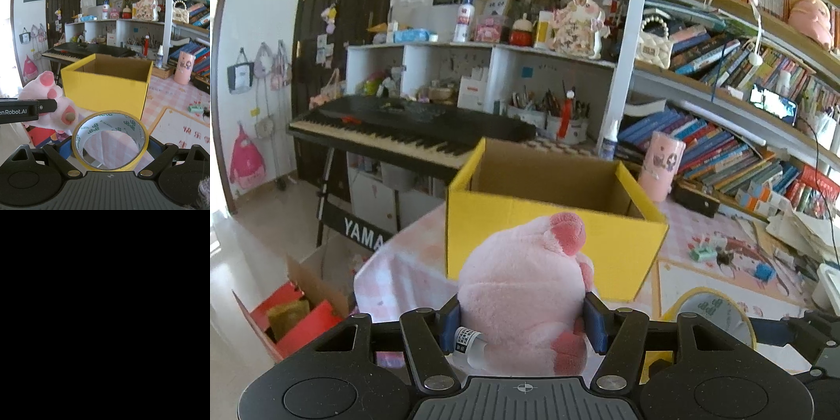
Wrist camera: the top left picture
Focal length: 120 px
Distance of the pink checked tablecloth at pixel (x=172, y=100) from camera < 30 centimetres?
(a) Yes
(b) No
b
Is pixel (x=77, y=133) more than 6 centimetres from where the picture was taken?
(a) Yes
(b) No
a
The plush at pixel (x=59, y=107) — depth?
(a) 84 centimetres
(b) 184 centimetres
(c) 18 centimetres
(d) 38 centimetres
c
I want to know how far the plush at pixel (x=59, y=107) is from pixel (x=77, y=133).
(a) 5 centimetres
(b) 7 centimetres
b
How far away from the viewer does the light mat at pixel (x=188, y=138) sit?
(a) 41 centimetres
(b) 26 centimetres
b
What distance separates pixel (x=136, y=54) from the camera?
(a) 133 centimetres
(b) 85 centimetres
b
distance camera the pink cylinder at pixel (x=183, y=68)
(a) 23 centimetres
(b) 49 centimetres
b
